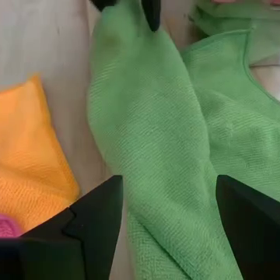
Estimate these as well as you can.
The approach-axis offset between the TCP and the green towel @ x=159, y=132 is 7.1cm.
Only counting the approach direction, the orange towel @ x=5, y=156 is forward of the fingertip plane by 6.2cm.
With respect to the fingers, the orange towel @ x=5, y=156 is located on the left.
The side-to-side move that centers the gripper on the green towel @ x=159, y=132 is 0.4cm left.
